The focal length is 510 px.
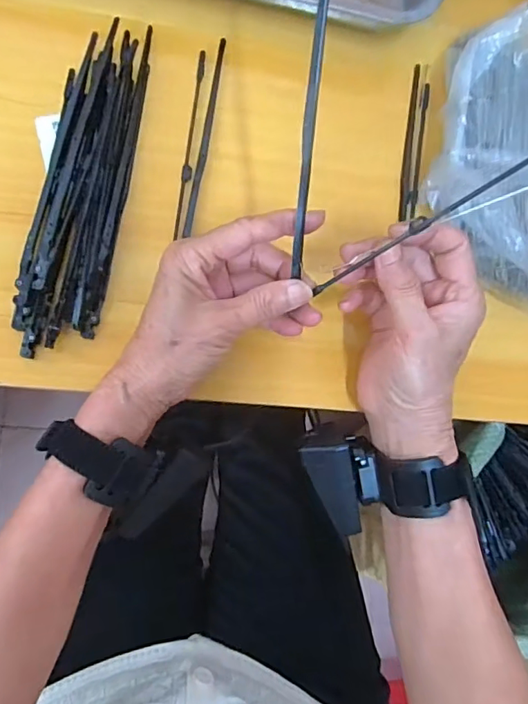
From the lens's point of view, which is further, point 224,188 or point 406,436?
point 224,188

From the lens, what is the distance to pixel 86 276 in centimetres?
30.3

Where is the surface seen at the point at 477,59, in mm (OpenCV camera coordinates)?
(144, -199, 360)

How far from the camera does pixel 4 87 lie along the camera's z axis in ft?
1.060

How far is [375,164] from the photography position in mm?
375

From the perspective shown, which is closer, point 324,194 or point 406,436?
point 406,436

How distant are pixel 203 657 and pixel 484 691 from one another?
18.9 cm

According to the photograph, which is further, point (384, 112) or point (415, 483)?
point (384, 112)

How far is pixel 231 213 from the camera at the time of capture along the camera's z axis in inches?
13.53

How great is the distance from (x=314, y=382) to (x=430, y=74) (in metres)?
0.247

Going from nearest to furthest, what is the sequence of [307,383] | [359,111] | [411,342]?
[411,342]
[307,383]
[359,111]

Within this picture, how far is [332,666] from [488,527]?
0.947ft

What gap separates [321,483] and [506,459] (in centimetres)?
39.8

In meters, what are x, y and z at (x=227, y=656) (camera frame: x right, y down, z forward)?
(-0.029, 0.230, 0.381)

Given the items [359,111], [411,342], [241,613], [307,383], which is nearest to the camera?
[411,342]

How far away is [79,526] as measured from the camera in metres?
0.259

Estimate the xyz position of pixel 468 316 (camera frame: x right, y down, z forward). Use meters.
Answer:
(0.116, -0.020, 0.299)

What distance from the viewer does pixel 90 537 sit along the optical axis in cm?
27.0

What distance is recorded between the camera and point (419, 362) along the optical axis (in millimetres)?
286

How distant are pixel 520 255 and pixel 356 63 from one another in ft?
0.610

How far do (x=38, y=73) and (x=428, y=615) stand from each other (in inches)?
16.45

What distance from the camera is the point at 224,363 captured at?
33.3 centimetres

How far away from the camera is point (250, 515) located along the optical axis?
1.581 ft
